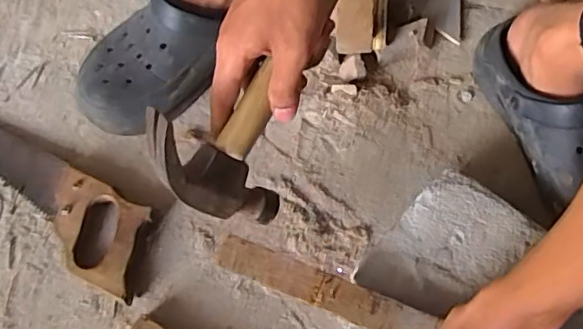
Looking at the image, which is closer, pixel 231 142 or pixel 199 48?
pixel 231 142

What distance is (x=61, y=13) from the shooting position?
719 millimetres

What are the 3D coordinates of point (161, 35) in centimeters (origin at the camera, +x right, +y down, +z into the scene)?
(-13.4, -13.5, 59.1)

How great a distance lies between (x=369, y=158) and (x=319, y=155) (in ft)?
0.179

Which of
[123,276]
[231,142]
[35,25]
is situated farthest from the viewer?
[35,25]

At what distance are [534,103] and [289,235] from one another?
0.916 ft

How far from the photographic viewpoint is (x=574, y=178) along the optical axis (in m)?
0.490

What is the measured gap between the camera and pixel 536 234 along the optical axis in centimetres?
47.9

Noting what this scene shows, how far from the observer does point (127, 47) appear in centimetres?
60.7

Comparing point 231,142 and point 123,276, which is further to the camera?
point 123,276

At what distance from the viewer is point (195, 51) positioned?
0.595 m

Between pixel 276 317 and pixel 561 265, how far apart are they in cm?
31.2

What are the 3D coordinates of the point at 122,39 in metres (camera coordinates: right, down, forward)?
(-0.180, -0.136, 0.614)

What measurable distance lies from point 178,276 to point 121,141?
6.87 inches

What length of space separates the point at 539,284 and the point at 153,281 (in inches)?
15.25

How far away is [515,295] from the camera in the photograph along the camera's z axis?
35.1 centimetres

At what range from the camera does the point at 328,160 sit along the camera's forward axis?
1.981 ft

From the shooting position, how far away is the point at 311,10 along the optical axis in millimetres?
367

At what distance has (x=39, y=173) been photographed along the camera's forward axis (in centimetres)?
62.3

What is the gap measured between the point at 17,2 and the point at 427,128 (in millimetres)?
542

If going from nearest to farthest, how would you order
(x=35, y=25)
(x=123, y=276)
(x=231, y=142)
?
(x=231, y=142)
(x=123, y=276)
(x=35, y=25)

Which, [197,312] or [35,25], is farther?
[35,25]

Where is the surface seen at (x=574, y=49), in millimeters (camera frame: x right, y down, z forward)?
(254, -102, 468)
